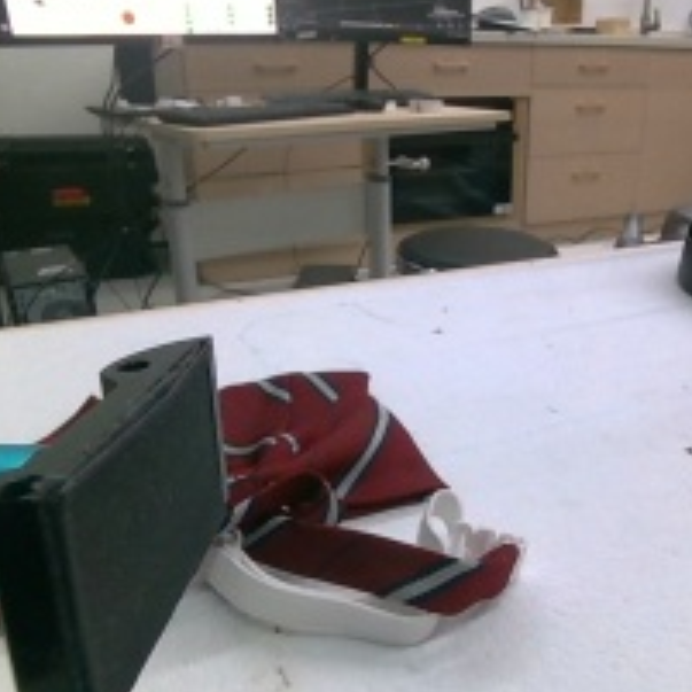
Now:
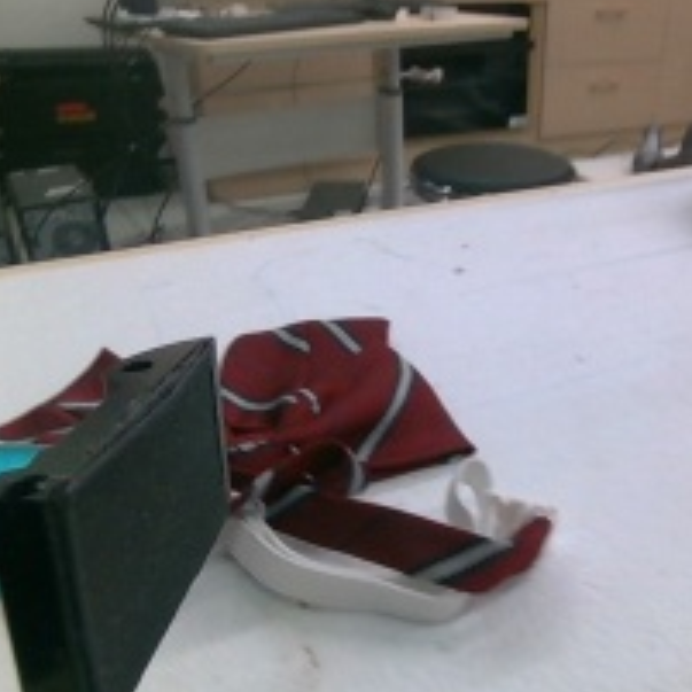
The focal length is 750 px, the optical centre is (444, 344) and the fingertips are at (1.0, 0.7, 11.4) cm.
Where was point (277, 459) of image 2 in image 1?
[256, 489]
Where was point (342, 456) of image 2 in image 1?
[320, 486]
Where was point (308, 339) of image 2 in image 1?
[290, 389]
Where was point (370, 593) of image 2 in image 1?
[342, 615]
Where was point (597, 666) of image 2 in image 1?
[562, 684]
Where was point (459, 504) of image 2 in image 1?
[431, 531]
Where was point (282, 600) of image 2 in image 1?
[256, 625]
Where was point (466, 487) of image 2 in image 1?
[438, 519]
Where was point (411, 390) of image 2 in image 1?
[388, 434]
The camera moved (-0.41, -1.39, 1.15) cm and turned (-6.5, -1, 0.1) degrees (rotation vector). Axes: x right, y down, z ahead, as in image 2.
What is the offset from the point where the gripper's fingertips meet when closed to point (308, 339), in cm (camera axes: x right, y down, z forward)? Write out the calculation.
Same point in image 1: (290, 389)
Lens distortion: small
With the camera's turn undone = (290, 389) rotated by (6.5, 1, -0.1) degrees = (304, 304)
Shift in y = 304 − 339 = -35 px
Pixels from centre = 304 − 344 = -40 px
Depth = (focal length × move down − pixels from centre × move ahead) / shift = (750 × (-1.39) − (-40) × 1.15) / (-35) = (-1042.5 − (-46)) / (-35) = -996.5 / (-35) = 28.5 cm
Right of the camera = (x − centre x) × depth / focal length = (308 − 444) × 28.5 / 750 = -5.2 cm
Down from the camera = (y − centre y) × depth / focal length = (339 − 344) × 28.5 / 750 = -0.2 cm
From the fingertips = (right, down, depth) − fingertips = (-5.2, -0.2, 28.5) − (1.0, 0.7, 11.4) = (-6.2, -0.9, 17.1) cm
Is that point where the fingertips would close? no
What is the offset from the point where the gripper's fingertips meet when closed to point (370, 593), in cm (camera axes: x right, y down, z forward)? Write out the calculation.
Same point in image 1: (342, 615)
Lens distortion: small
With the camera's turn undone = (342, 615) rotated by (6.5, 1, -0.1) degrees = (359, 522)
Shift in y = 522 − 593 = -71 px
Pixels from centre = 522 − 344 = 178 px
Depth = (focal length × move down − pixels from centre × move ahead) / shift = (750 × (-1.39) − 178 × 1.15) / (-71) = (-1042.5 − 204.7) / (-71) = -1247.2 / (-71) = 17.6 cm
Right of the camera = (x − centre x) × depth / focal length = (370 − 444) × 17.6 / 750 = -1.7 cm
Down from the camera = (y − centre y) × depth / focal length = (593 − 344) × 17.6 / 750 = 5.8 cm
From the fingertips = (right, down, depth) − fingertips = (-1.7, 5.8, 17.6) − (1.0, 0.7, 11.4) = (-2.7, 5.1, 6.2) cm
Is that point where the fingertips would close? no
